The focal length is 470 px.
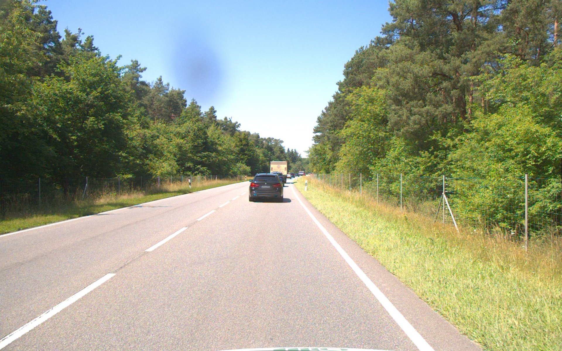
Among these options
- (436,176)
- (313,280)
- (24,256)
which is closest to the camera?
(313,280)

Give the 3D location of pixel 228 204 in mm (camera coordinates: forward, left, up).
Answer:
(22740, 2754, -1465)

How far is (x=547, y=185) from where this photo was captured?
16.5 metres

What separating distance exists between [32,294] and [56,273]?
1.24 metres

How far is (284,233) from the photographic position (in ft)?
39.6

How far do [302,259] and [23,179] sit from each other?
18.5 meters

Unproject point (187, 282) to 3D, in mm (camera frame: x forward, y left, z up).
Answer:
(6658, 1386, -1480)

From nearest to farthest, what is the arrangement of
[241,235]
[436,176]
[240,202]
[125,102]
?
[241,235]
[240,202]
[436,176]
[125,102]

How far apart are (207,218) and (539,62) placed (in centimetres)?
1571

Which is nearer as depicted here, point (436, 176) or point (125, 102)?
point (436, 176)

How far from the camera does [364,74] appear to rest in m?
62.1

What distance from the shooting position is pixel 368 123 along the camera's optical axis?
40.2 meters

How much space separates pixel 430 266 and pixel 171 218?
418 inches

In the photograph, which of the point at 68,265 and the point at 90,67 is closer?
the point at 68,265

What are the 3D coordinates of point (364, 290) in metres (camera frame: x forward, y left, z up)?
(6.28, -1.05, -1.50)

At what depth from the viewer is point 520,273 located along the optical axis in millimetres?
7286

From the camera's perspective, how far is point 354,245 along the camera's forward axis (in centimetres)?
994

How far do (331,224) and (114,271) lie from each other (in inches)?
314

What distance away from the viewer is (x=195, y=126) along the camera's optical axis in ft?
253

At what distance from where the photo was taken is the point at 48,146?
88.6 feet

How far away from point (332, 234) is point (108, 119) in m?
22.9

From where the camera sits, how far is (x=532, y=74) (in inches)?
718

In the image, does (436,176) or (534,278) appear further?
(436,176)
